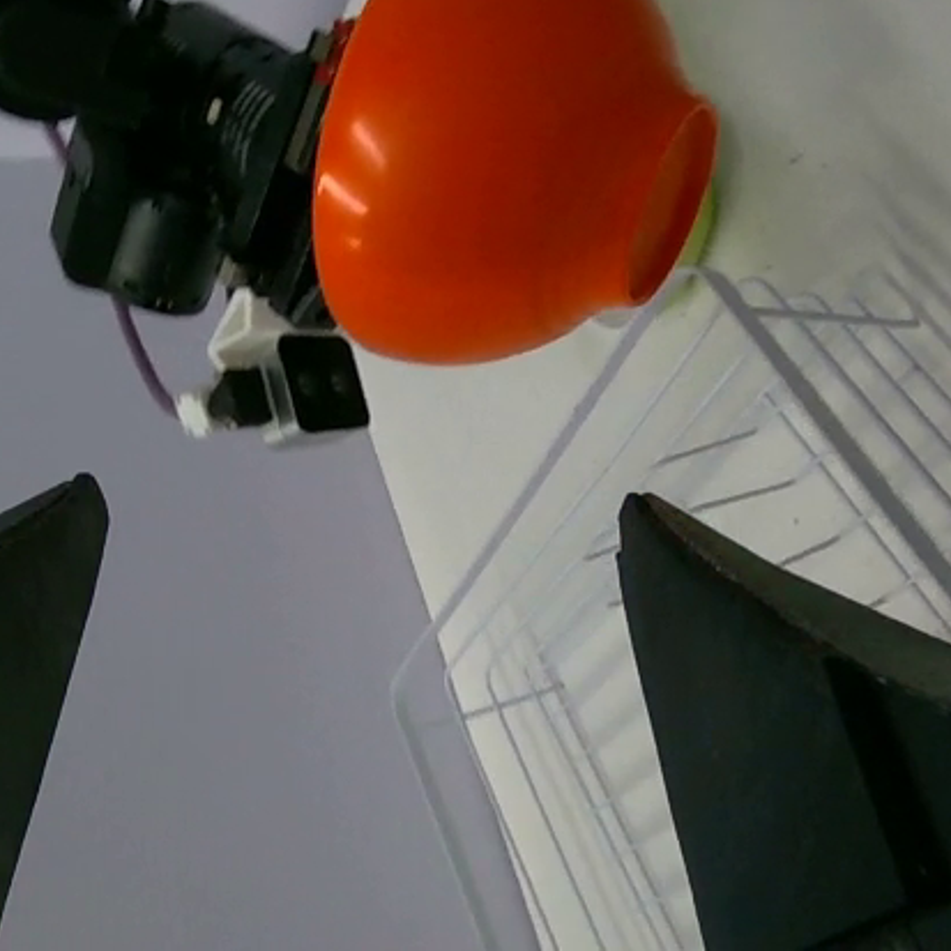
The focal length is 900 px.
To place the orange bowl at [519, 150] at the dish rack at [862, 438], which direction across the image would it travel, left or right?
Right
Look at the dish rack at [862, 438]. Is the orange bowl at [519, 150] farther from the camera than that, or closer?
Closer
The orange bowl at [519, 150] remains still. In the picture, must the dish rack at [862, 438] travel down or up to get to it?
Up
